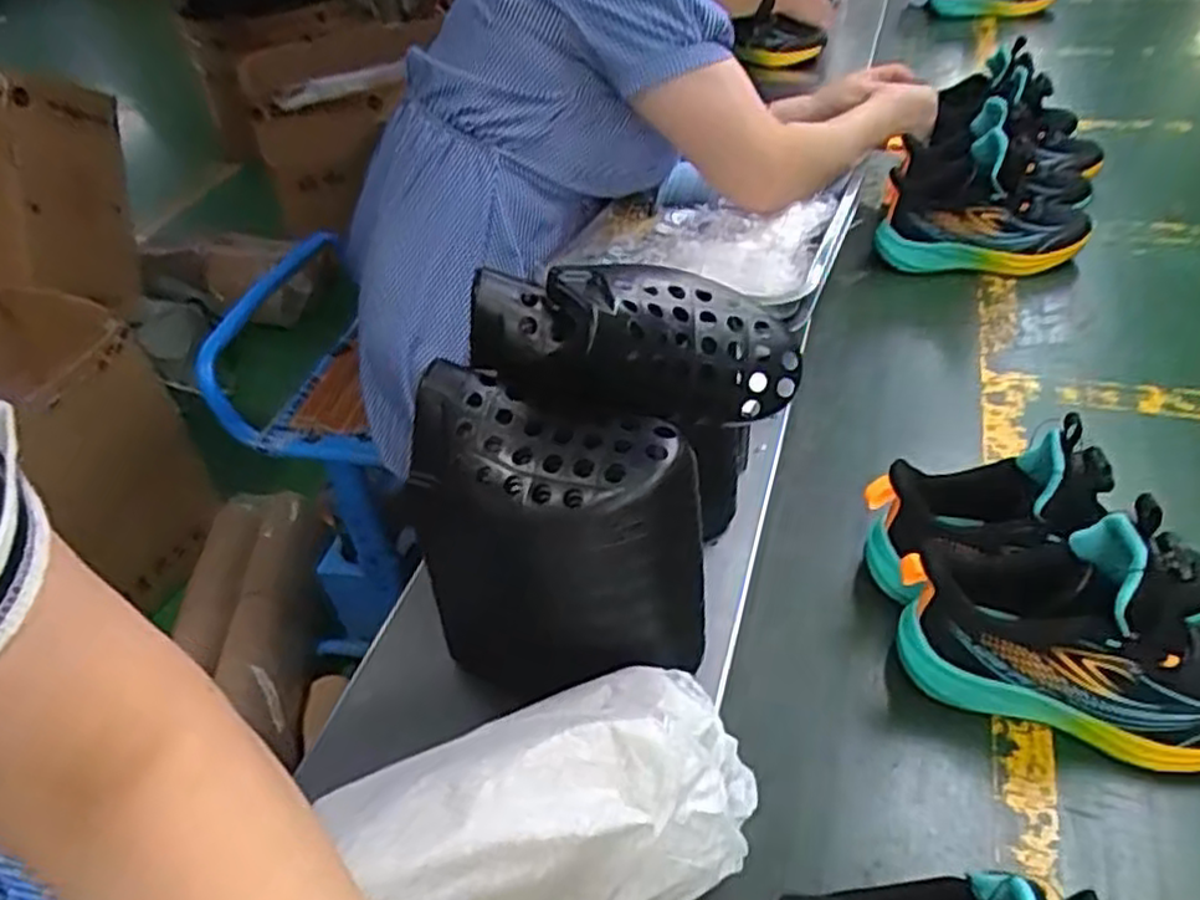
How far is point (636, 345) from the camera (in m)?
0.454
